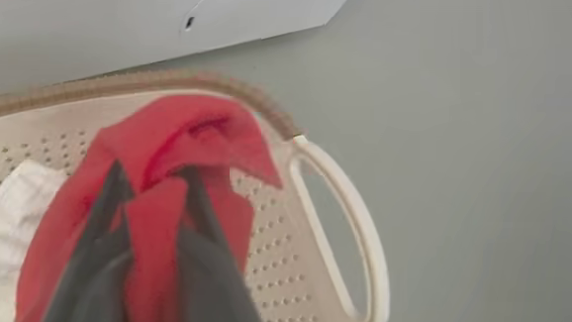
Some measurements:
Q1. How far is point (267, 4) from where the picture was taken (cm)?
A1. 40.3 cm

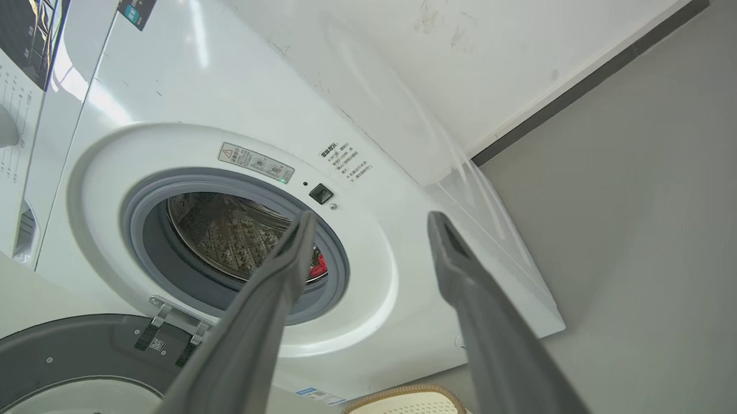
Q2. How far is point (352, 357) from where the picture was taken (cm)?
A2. 55.7 cm

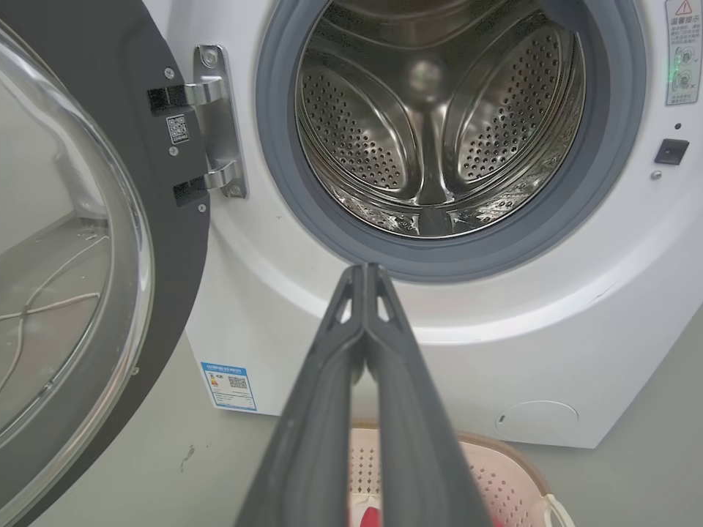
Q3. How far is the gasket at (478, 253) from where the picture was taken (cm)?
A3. 40.0 cm

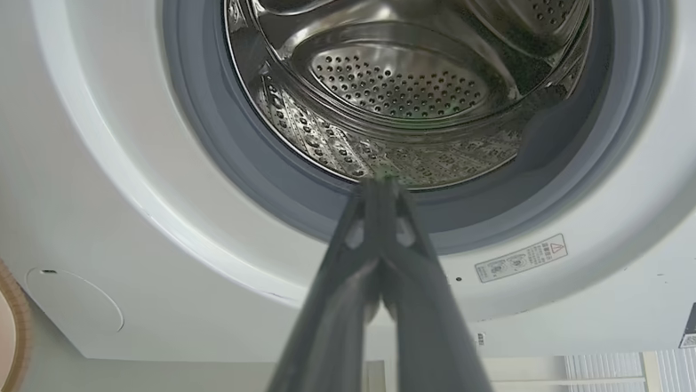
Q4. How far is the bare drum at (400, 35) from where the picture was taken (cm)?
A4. 67.1 cm

